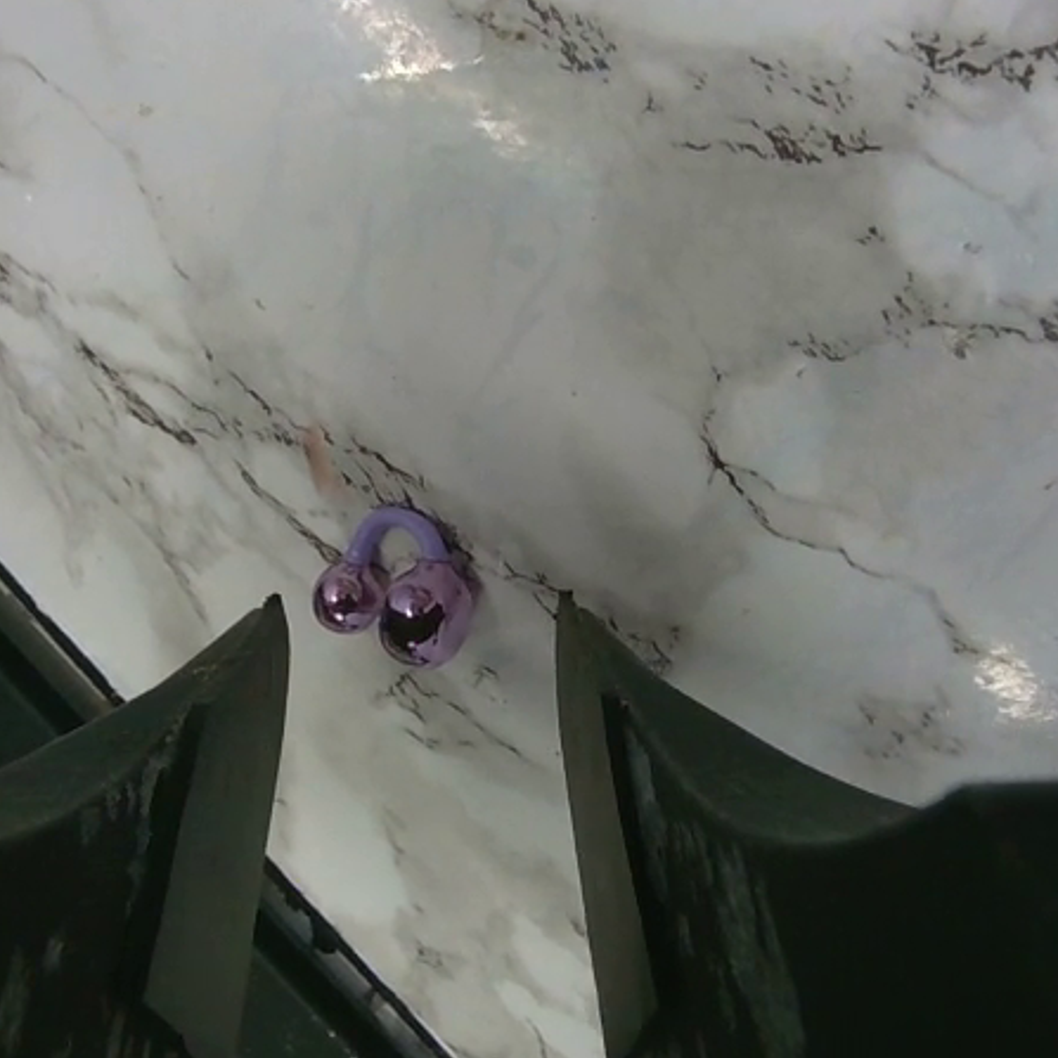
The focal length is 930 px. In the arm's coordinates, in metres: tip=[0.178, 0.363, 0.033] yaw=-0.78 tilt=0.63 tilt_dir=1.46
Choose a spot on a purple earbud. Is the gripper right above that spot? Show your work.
Purple earbud: at (422, 611)
Going straight down, the gripper lands at: (440, 606)
Gap right in the image ≈ -0.003 m
Gap up in the image ≈ -0.001 m
Image right, in the arm's axes = (cos(yaw), sin(yaw)) = (cos(-0.78), sin(-0.78)) = (0.711, -0.703)
Image up, in the arm's axes = (-sin(yaw), cos(yaw)) = (0.703, 0.711)
Move = gap right × image right + gap up × image up = -0.003 × (0.711, -0.703) + (-0.001) × (0.703, 0.711) = (-0.003, 0.001) m
Goal = tip + move = (0.178, 0.363) + (-0.003, 0.001) = (0.175, 0.364) m
Distance to move = √((-0.003)² + 0.001²) = 0.003 m
Lined up (within 0.02 m)? 0.003 < 0.02, so yes
